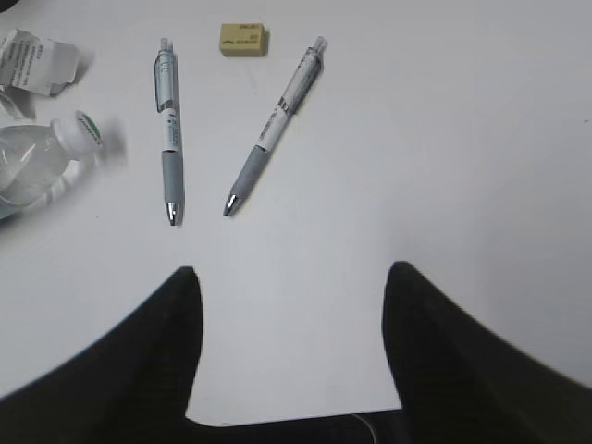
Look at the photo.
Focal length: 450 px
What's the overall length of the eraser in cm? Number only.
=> 3
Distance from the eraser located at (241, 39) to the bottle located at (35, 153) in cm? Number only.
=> 16
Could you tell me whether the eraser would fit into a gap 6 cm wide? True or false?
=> true
